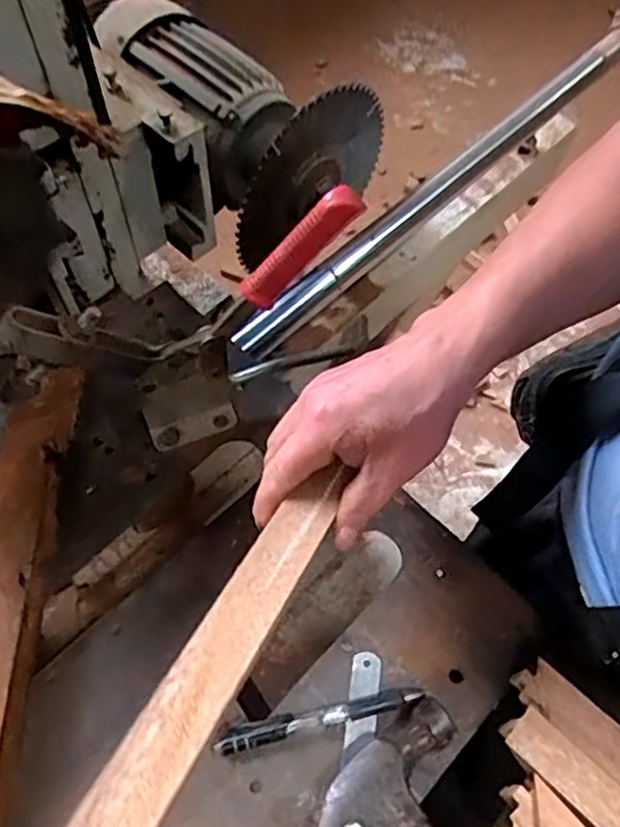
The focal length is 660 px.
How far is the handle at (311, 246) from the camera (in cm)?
42.0
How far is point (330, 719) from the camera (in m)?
0.436
